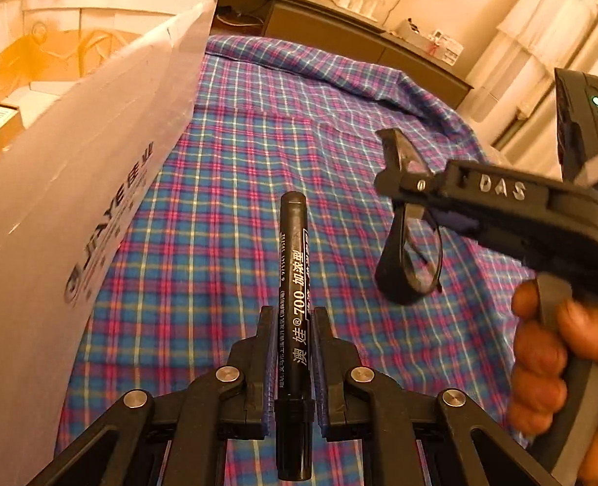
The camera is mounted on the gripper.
Compared with pixel 311,55, is pixel 440,45 closer to the camera? Answer: No.
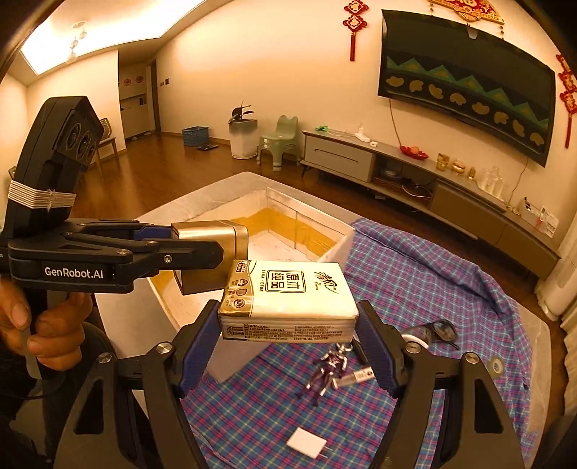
Compared with pixel 344,400, is pixel 253,150 closer to the camera? Answer: No.
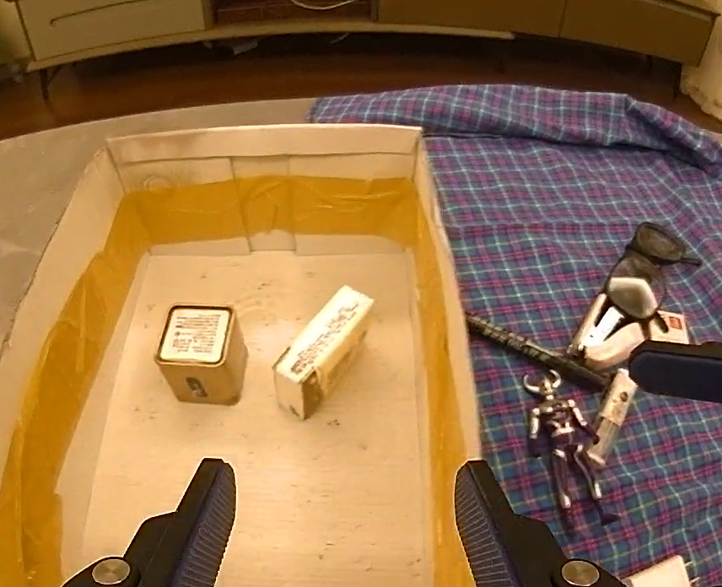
Compared with pixel 719,406, is pixel 327,572 closer to the camera? Answer: Yes.
